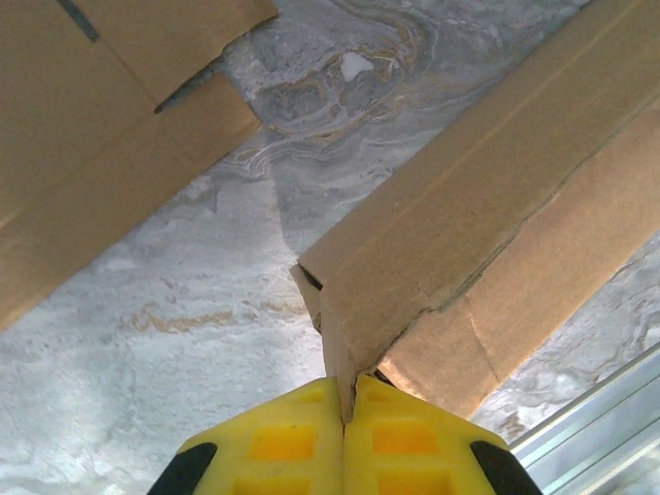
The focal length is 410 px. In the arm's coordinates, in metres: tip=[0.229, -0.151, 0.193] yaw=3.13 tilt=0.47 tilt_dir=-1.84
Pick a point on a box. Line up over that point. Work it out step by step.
Box: at (95, 157)
Going straight down, the gripper lands at: (305, 302)
Error right in the image ≈ -0.130 m
Error up in the image ≈ 0.091 m
Image right, in the arm's axes = (cos(yaw), sin(yaw)) = (cos(3.13), sin(3.13)) = (-1.000, 0.012)
Image up, in the arm's axes = (-sin(yaw), cos(yaw)) = (-0.012, -1.000)
Move = error right · image right + error up · image up = -0.130 · (-1.000, 0.012) + 0.091 · (-0.012, -1.000) = (0.129, -0.093) m
Target = tip + move = (0.229, -0.151) + (0.129, -0.093) = (0.358, -0.244) m
Length of the move = √(0.129² + (-0.093)²) = 0.159 m
Lined up already (within 0.02 m)? 0.159 ≥ 0.02, so no
